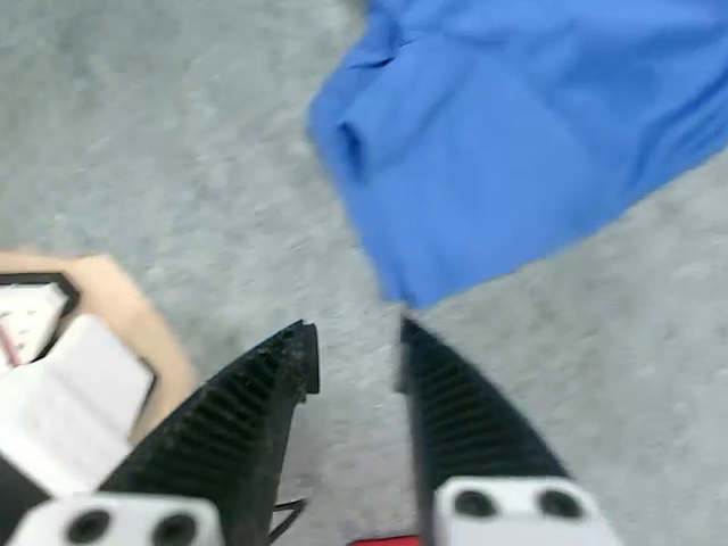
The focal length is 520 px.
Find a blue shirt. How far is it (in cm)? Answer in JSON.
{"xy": [512, 148], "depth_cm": 23.2}
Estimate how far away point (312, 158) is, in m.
0.23
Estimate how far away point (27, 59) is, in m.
0.20
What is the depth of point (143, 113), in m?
0.21
